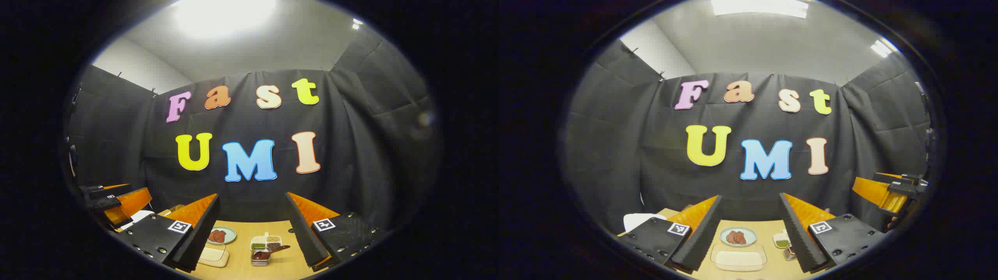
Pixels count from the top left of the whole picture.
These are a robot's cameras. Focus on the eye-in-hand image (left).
point [202, 86] distance to camera: 1021 mm
3D dist point [217, 155] to point [268, 57]: 2484 mm
point [217, 155] observed depth: 855 mm
lens-to-point [200, 58] distance: 1847 mm
lens-to-point [230, 134] distance: 879 mm
camera depth of point [268, 57]: 1999 mm
